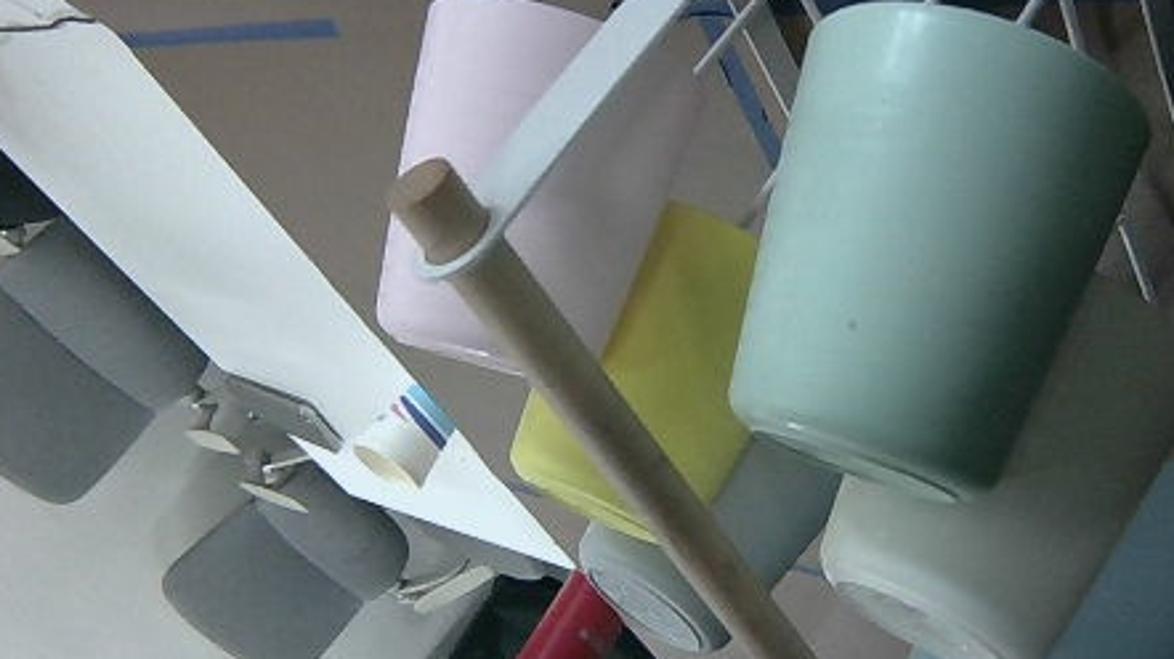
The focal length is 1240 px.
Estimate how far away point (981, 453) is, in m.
0.23
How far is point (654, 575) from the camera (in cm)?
37.3
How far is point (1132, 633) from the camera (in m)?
0.31
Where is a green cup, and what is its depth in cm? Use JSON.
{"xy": [960, 160], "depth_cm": 22.6}
